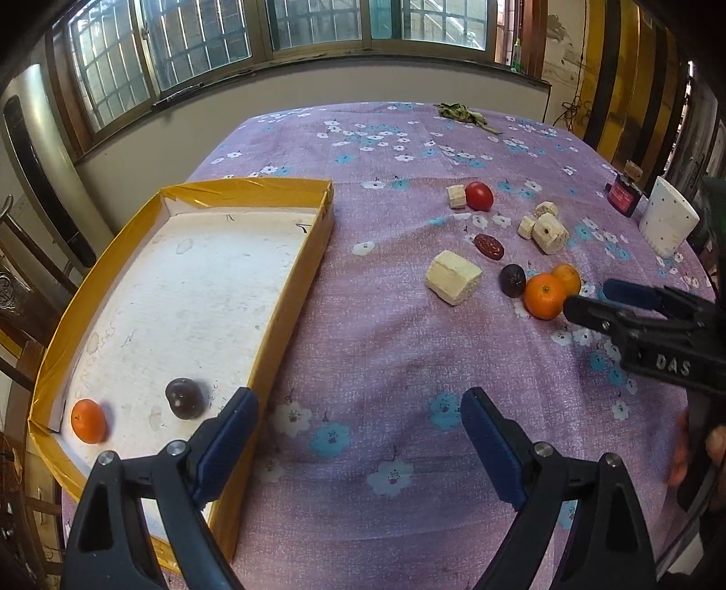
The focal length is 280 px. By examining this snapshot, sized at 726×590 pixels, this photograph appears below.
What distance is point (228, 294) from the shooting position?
211 mm

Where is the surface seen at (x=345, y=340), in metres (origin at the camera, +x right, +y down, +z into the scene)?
(-0.009, 0.019, 0.186)

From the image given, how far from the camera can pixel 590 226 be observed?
251 mm

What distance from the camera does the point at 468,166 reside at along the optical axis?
1.051ft

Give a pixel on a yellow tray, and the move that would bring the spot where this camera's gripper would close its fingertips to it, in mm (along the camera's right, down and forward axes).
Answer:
[313, 254], offset (-33, -78, 73)

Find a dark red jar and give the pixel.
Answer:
[623,195]

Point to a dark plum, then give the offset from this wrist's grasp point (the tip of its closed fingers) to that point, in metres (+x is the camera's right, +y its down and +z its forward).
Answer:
[185, 398], offset (-0.107, 0.019, 0.013)

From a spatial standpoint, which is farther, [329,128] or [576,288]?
[329,128]

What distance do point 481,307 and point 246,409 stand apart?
0.17 m

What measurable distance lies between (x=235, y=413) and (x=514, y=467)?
9.5cm

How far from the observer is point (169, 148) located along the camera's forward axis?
1.02 m

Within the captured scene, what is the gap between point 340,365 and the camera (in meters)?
0.18

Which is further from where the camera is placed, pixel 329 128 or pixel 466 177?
pixel 329 128

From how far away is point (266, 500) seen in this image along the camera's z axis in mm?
128

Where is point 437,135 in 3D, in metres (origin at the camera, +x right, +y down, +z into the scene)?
(0.135, -0.303, 0.393)

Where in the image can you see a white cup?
[666,218]

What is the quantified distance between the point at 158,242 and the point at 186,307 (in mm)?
127

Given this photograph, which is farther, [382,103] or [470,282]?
[382,103]

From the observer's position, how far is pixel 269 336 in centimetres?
14.7

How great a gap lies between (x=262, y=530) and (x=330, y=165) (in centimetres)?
38.6

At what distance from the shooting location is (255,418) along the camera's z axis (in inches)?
4.13
